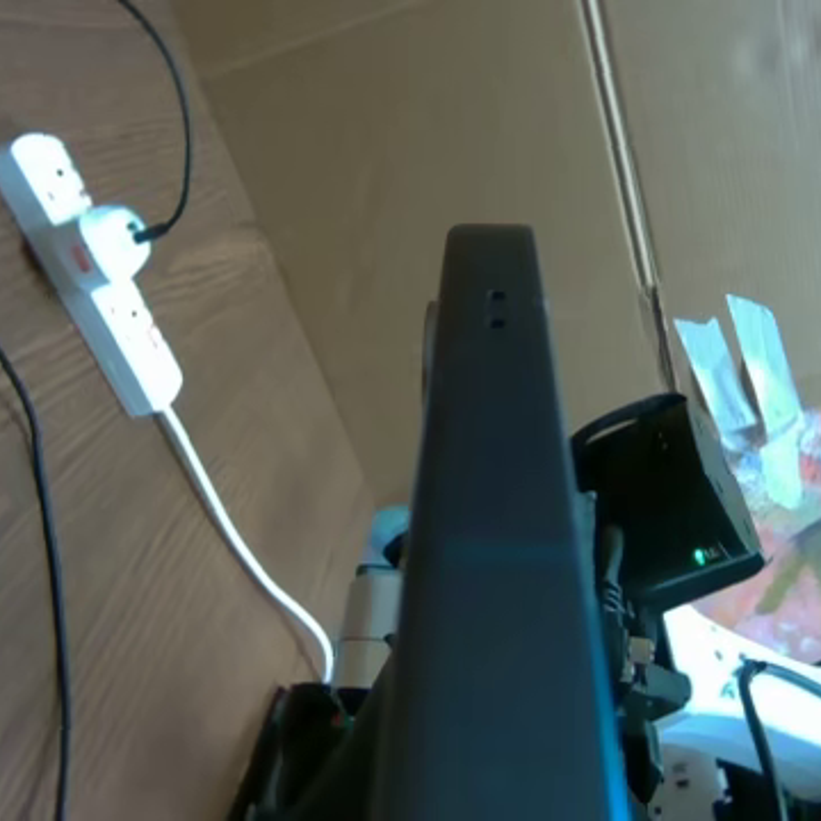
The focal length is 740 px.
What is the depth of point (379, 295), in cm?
93.4
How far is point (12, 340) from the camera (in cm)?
46.8
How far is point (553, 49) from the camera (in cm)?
80.2
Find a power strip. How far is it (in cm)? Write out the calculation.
Location: (78, 231)
Opposite edges: (28, 136), (176, 390)
Size in pixels = sqrt((176 - 28)**2 + (390 - 136)**2) = 294 px
Actual size ~ 20.2 cm
Depth = focal length * actual size / size in pixels = 740 * 20.2 / 294 = 50.8 cm
